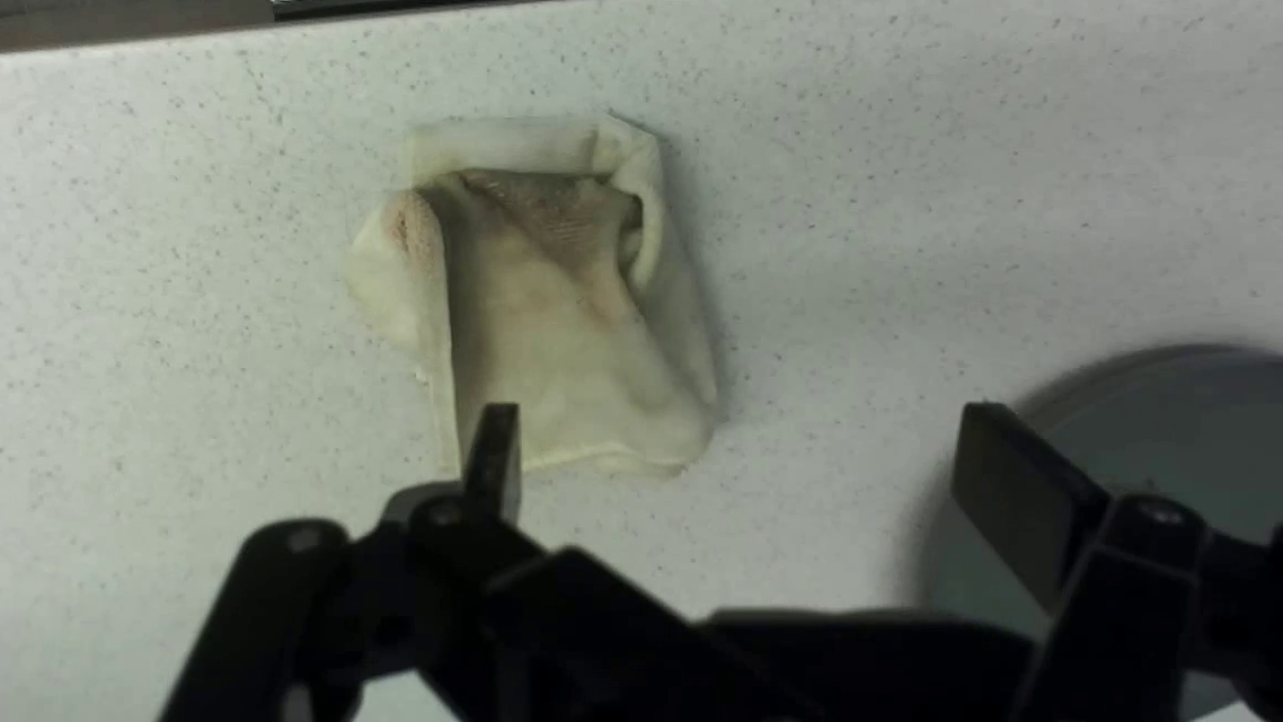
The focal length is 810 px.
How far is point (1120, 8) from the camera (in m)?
0.31
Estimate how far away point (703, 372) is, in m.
0.35
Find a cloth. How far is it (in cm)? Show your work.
Location: (518, 275)
Edge pixels: (528, 119), (532, 466)
Apparent size = √((532 - 528)² + (466 - 119)²) = 347 px
Real size ≈ 15.1 cm
Distance from the camera = focal length · real size / apparent size = 810 · 15.1 / 347 = 35.2 cm
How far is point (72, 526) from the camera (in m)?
0.39
